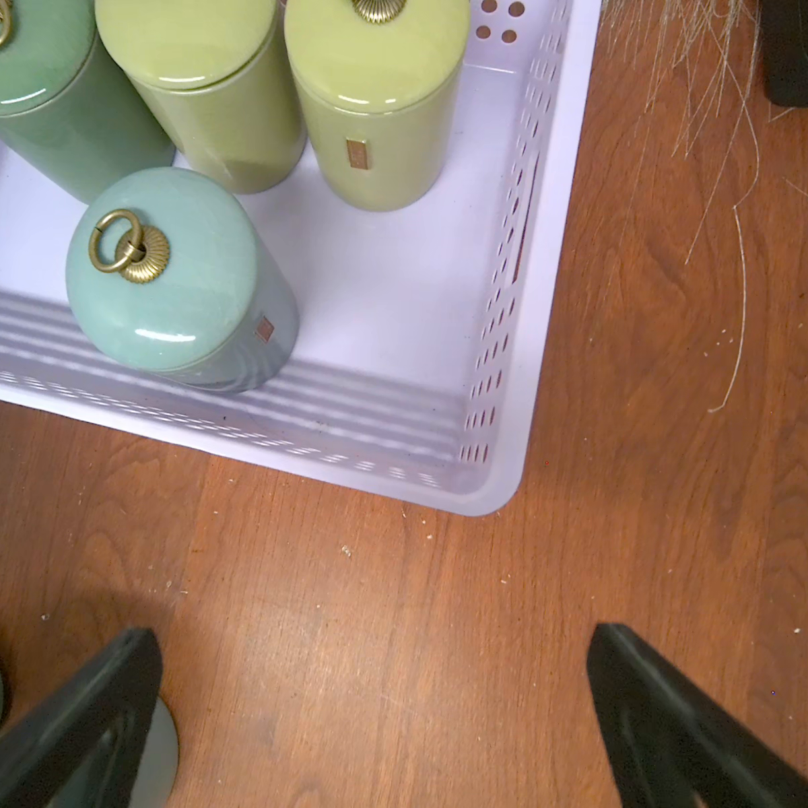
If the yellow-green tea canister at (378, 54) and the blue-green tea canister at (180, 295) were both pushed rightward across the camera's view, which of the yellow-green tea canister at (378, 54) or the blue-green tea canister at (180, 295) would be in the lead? the yellow-green tea canister
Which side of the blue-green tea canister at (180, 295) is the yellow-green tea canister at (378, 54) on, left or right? right
